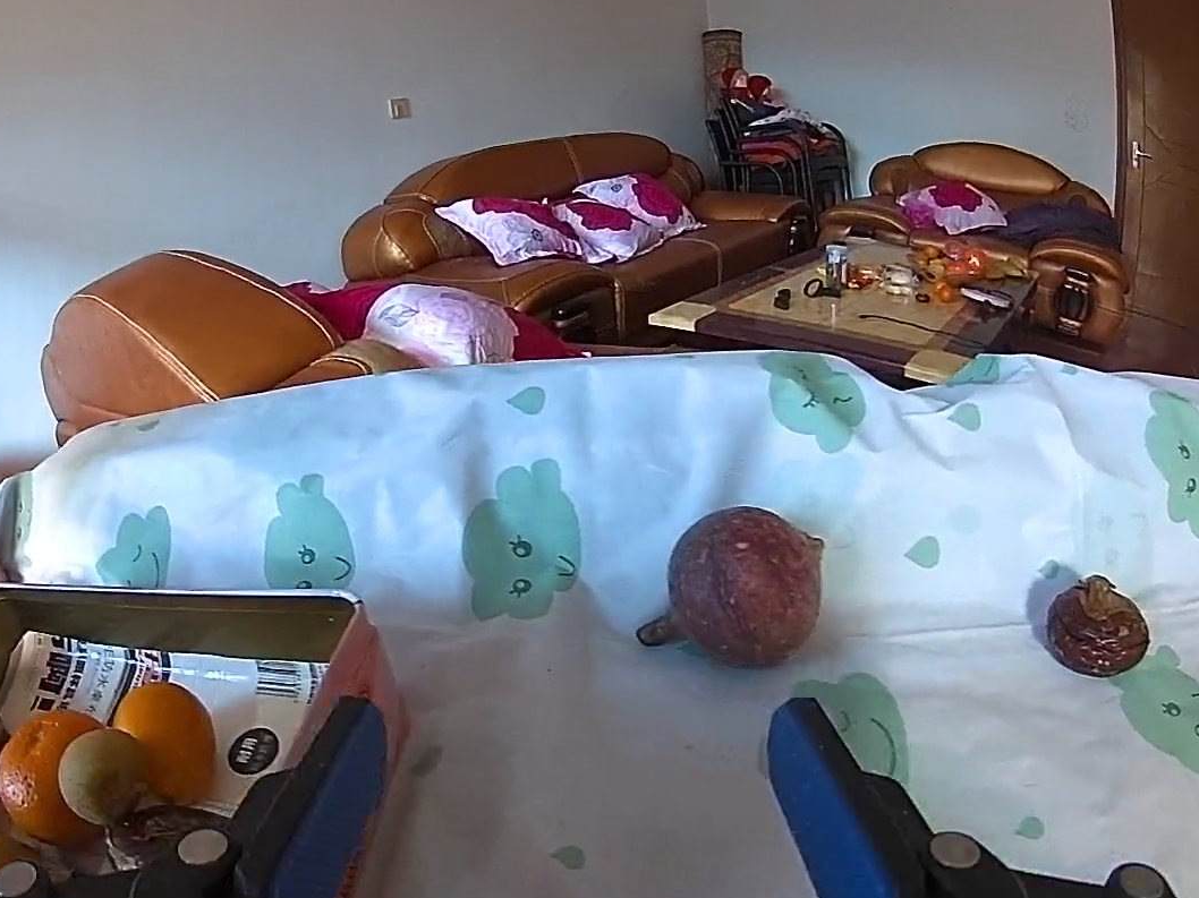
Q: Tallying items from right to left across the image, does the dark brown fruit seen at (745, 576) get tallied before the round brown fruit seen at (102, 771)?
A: yes
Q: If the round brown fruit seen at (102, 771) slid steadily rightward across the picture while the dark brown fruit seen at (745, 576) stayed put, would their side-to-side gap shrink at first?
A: yes
